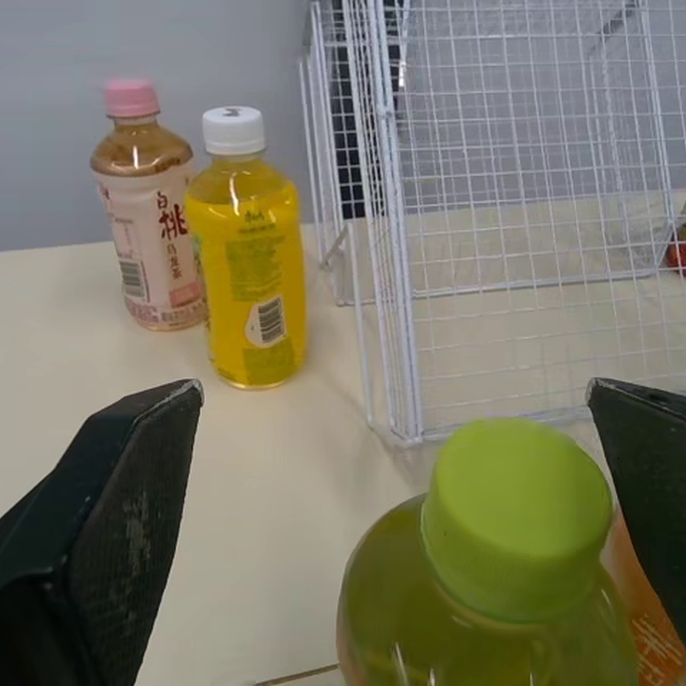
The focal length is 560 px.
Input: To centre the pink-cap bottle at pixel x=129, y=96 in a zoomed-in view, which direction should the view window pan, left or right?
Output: Left.
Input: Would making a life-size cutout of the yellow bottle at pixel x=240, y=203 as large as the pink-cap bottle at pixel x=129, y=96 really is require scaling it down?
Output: Yes.
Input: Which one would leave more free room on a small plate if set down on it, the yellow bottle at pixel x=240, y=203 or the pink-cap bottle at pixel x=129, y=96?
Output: The pink-cap bottle.
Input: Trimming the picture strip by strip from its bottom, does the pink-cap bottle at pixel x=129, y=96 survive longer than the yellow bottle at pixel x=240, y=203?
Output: Yes.
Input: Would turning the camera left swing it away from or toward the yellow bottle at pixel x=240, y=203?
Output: Toward.
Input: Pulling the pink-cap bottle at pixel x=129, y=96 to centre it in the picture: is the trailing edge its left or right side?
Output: Left.
